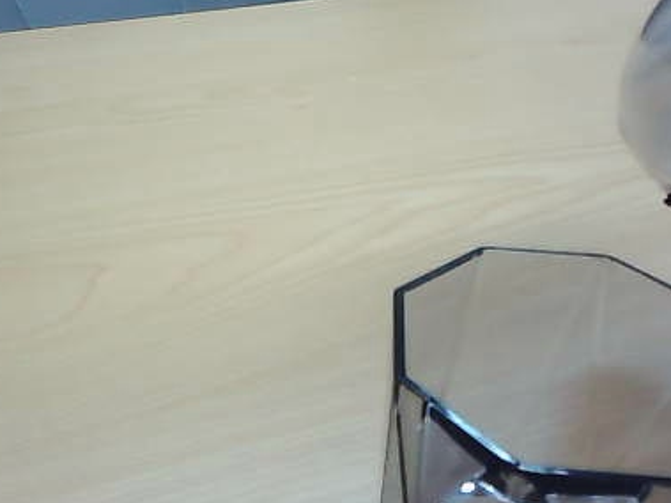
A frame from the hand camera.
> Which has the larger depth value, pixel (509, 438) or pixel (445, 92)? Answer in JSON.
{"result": "pixel (445, 92)"}
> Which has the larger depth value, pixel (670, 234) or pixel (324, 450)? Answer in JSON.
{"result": "pixel (670, 234)"}
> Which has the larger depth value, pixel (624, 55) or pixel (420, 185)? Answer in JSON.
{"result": "pixel (624, 55)"}
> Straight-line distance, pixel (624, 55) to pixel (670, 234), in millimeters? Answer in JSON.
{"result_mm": 268}
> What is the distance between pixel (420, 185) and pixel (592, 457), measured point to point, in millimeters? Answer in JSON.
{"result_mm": 243}
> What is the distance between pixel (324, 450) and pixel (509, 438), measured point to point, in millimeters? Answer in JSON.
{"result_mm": 73}
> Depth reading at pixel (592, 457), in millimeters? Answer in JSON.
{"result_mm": 236}
